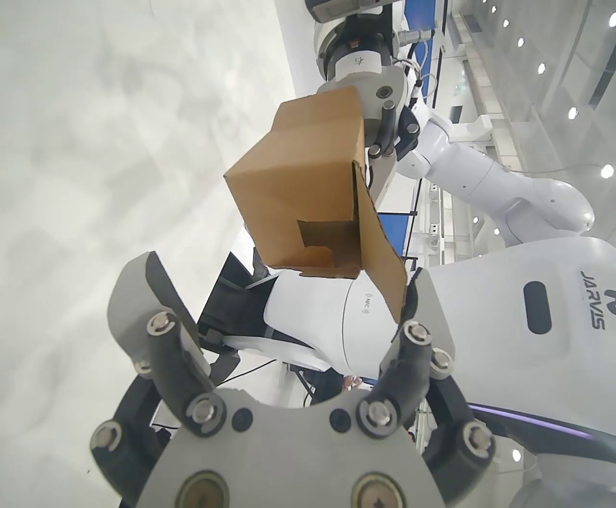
**Estimate the distance from the camera to point [219, 349].**
31.6 in

**At what distance from the camera does the carton near [298, 192] appear?**
5.3 in

**Looking at this photo, is point [496, 192] farther from the camera than point [355, 132]?**
yep

**What's the distance from my viewpoint to point [338, 186]?**
5.0 in

**How far is point [399, 390] located from the carton near [298, 192]?**
4.3 in

